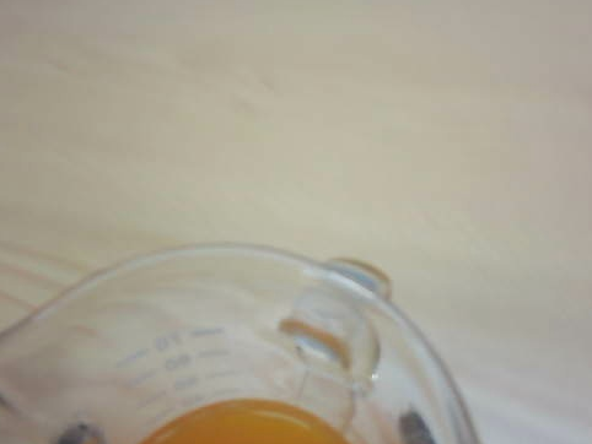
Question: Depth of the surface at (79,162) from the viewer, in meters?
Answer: About 0.256 m from the camera.

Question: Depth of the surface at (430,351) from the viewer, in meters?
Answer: About 0.175 m from the camera.

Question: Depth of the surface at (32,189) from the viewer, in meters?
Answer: About 0.244 m from the camera.

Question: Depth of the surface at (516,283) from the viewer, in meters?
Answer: About 0.190 m from the camera.

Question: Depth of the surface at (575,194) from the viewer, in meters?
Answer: About 0.218 m from the camera.

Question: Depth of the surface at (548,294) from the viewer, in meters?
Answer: About 0.186 m from the camera.

